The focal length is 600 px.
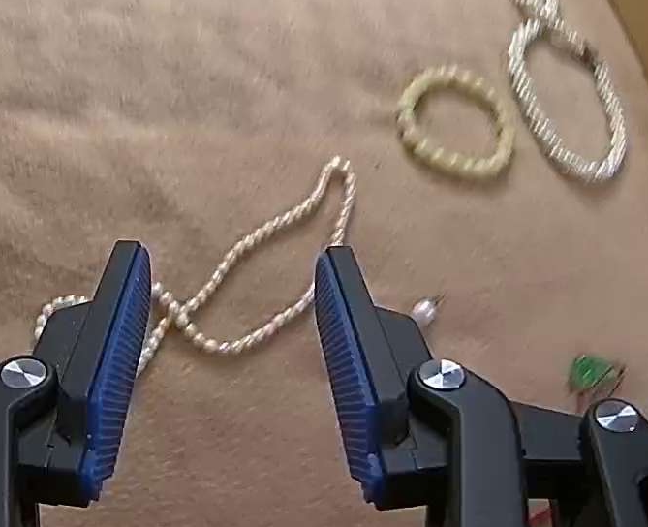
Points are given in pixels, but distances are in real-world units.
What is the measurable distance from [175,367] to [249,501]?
53 millimetres

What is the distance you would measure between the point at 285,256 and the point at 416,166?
0.074 m

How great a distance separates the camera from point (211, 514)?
18.7cm

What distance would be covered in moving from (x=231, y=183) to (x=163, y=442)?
9.7 cm

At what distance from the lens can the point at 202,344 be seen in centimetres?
19.9

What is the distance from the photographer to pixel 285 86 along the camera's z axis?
9.38 inches

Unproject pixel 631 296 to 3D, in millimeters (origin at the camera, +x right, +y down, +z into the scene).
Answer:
(158, 26, 282)

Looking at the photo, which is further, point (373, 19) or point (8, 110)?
point (373, 19)

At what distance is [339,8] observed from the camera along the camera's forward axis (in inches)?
10.30

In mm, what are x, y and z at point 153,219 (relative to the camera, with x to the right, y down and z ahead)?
(-59, -15, 203)

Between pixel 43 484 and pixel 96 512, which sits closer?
pixel 43 484

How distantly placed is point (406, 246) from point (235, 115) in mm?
85

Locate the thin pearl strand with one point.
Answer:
(257, 264)

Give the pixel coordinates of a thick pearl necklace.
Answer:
(567, 90)

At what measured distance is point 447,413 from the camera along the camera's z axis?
0.079 metres

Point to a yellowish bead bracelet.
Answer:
[455,124]

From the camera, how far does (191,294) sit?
0.664 feet

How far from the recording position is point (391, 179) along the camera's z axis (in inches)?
9.67

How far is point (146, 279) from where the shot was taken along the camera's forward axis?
0.109 m

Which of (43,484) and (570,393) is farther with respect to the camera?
(570,393)
